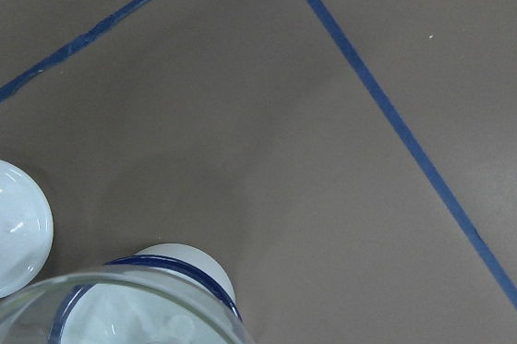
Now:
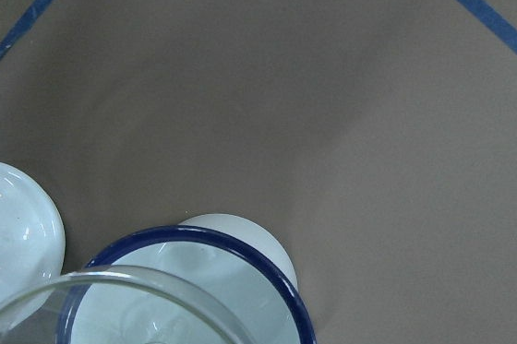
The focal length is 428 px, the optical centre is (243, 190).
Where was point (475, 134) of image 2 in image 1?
[387, 226]
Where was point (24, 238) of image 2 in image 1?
[19, 231]
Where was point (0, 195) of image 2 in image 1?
[2, 190]
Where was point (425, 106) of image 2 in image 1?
[356, 198]
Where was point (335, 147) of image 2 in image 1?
[286, 212]
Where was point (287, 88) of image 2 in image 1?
[260, 161]
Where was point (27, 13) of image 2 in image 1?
[63, 48]
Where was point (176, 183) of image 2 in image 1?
[157, 213]
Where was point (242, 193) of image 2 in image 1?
[207, 232]
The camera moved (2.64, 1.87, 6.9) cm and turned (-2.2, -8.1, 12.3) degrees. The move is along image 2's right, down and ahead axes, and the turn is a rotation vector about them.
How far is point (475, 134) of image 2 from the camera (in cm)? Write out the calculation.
Match in image 1: (387, 226)
Lens distortion: small
Corrected for the turn = (387, 226) rotated by (2.2, 8.1, -12.3) degrees = (461, 171)
Parallax in y = 171 - 134 = 37 px
Pixels from centre = 171 - 190 = -19 px
Depth = (focal length × move down - pixels from centre × move ahead) / parallax = (428 × 1.87 - (-19) × 6.9) / 37 = (800.36 - (-131.1)) / 37 = 931.46 / 37 = 25.2 cm
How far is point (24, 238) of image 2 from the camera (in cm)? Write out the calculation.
Match in image 1: (19, 231)
Lens distortion: small
Corrected for the turn = (19, 231) rotated by (2.2, 8.1, -12.3) degrees = (103, 250)
Parallax in x = 103 - 24 = 79 px
Pixels from centre = 103 - 243 = -140 px
Depth = (focal length × move right - pixels from centre × move ahead) / parallax = (428 × 2.64 - (-140) × 6.9) / 79 = (1129.92 - (-966)) / 79 = 2095.92 / 79 = 26.5 cm
